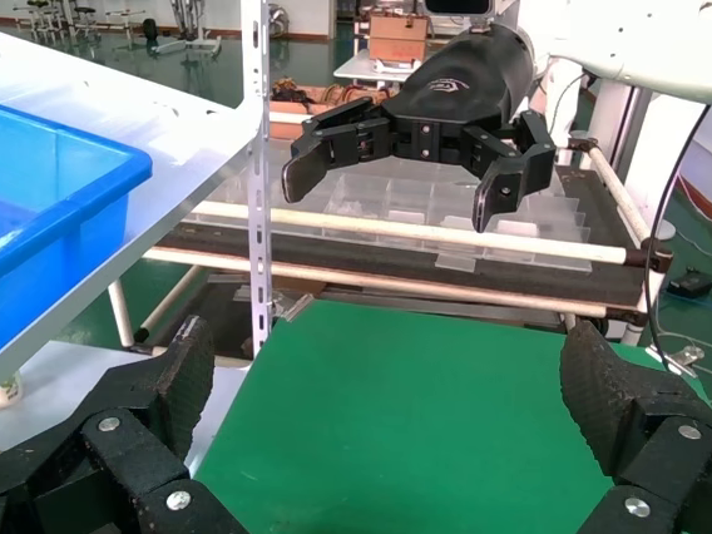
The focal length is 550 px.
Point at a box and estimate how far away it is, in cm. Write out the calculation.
Position in the image: (397, 31)
Opposite edges: (370, 37), (425, 40)
Apparent size = sqrt((425 - 370)^2 + (40 - 37)^2) = 55 px
Physical size: about 30.0 cm
Depth = focal length * physical size / apparent size = 550 * 30.0 / 55 = 300.0 cm
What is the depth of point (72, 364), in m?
0.88
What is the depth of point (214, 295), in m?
1.68
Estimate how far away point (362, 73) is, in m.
2.85
